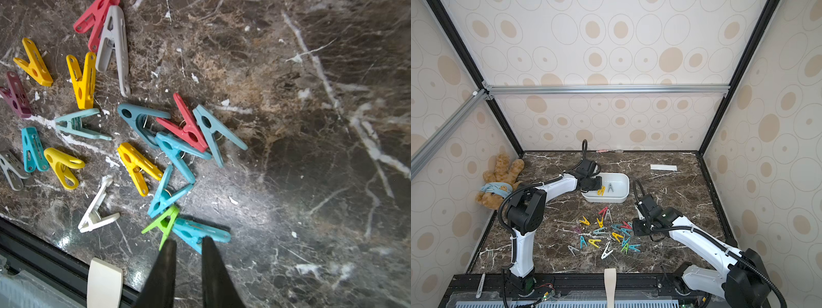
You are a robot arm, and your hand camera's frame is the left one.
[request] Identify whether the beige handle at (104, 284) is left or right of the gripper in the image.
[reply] left
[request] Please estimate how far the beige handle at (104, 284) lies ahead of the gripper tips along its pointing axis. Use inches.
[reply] 2.7
